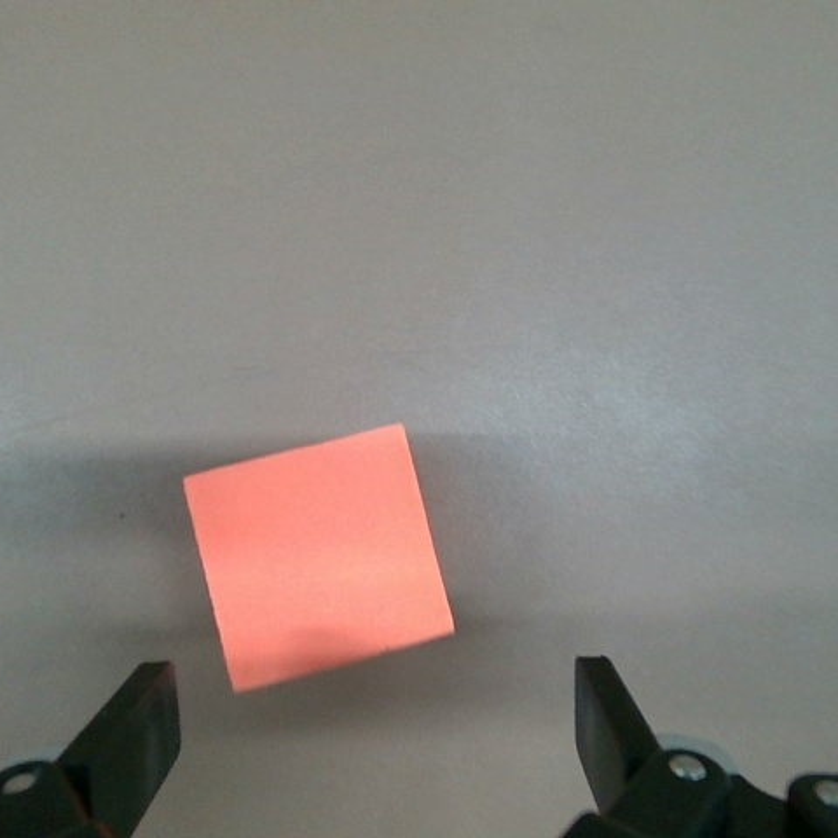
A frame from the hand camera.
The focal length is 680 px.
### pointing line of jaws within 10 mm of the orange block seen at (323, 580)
no

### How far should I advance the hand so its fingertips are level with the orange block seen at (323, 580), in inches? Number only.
0.6

